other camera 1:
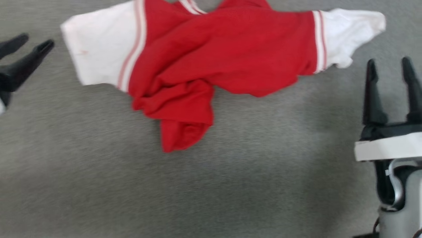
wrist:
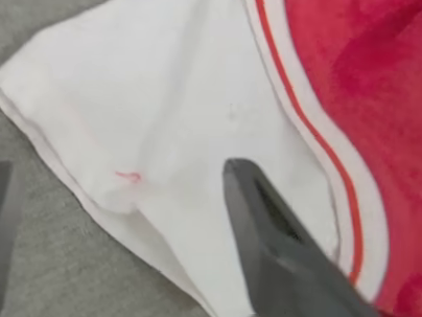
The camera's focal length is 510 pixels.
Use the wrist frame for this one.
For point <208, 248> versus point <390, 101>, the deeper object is point <390, 101>.
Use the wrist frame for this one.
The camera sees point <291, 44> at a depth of 227 mm.
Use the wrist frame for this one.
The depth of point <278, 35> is 225 mm.
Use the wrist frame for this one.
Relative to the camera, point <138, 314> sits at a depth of 171 mm.
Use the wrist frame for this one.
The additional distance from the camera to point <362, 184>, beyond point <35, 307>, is 49 mm.
